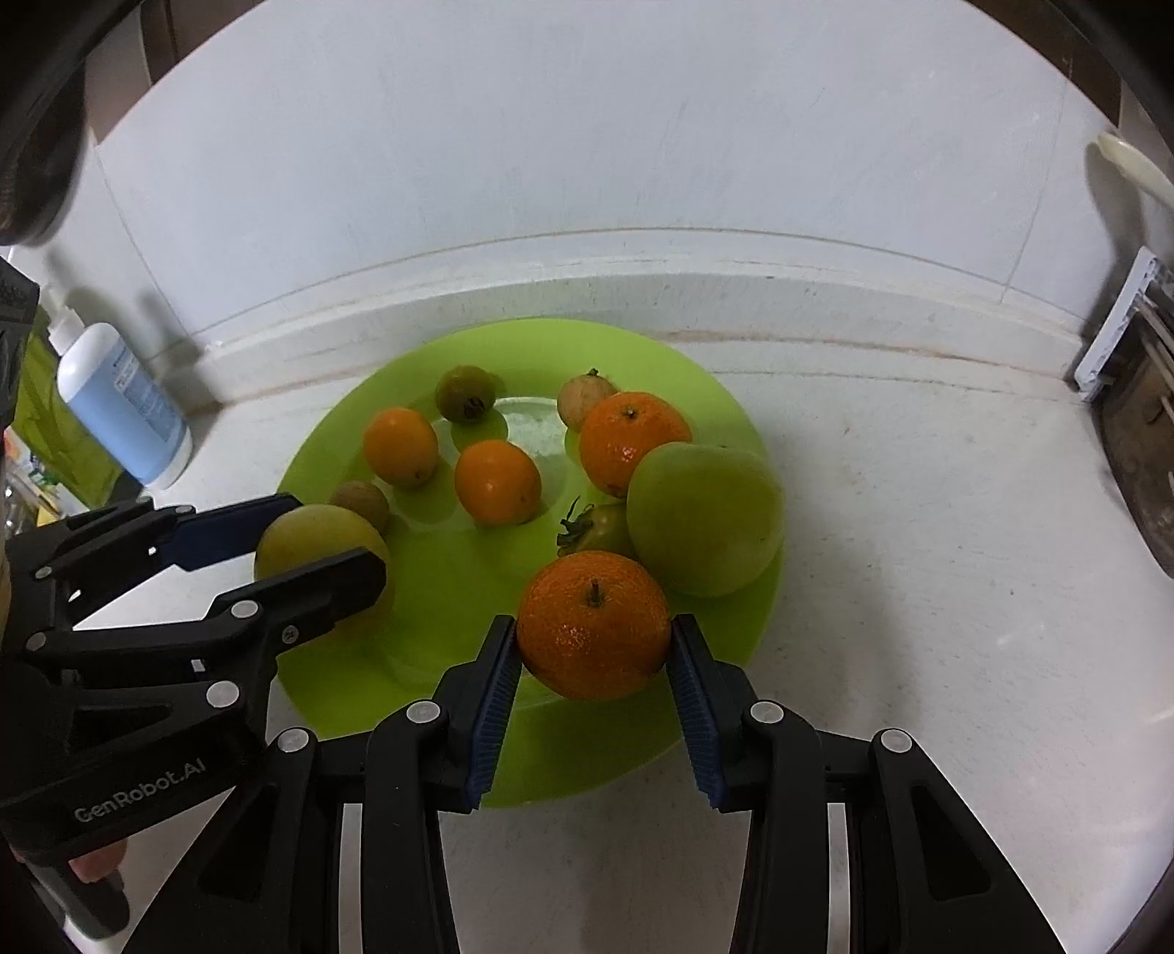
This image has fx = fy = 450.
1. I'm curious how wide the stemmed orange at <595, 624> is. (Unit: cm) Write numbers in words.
Four centimetres.
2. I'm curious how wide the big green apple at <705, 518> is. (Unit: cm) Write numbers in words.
Five centimetres.
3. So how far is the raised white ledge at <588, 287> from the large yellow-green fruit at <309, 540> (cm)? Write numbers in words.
Eighteen centimetres.
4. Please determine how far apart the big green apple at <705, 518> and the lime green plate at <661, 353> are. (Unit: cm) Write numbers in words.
Twelve centimetres.
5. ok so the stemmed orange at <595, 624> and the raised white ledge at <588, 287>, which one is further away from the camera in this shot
The raised white ledge.
